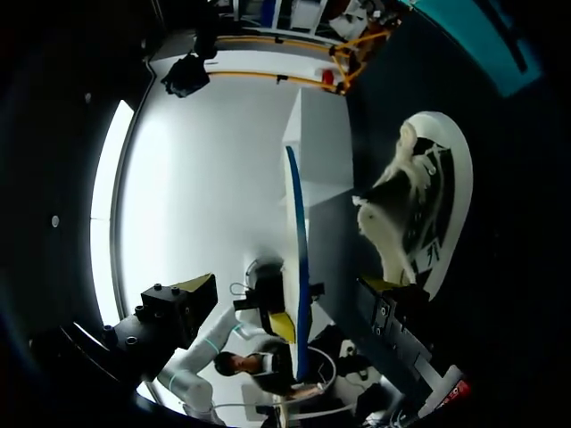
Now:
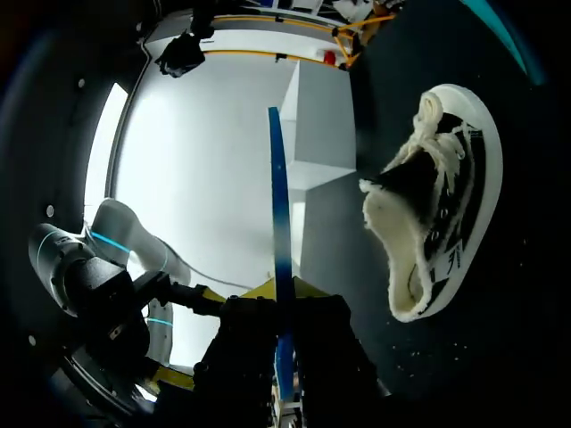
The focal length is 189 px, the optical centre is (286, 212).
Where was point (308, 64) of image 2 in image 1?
[309, 88]
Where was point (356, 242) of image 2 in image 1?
[357, 250]
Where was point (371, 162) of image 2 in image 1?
[367, 178]
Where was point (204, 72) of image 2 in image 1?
[209, 93]
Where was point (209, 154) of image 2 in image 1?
[215, 173]
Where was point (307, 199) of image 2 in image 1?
[311, 214]
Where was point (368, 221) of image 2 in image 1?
[361, 228]
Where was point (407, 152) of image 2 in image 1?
[390, 172]
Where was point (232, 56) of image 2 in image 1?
[235, 76]
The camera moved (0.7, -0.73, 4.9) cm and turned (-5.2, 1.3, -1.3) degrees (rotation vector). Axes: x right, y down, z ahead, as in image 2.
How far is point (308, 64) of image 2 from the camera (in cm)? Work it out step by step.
In image 1: (309, 88)
Lens distortion: too large to triangulate
Estimated depth ≈ 36.5 cm
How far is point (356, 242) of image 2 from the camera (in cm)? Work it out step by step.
In image 1: (357, 250)
Lens distortion: small
Without the rotation = (357, 250) rotated by (5.2, -1.3, 1.3) degrees = (351, 234)
Disparity in y = 234 − 242 = -8 px, too small to triangulate
Estimated depth ≈ 36.8 cm
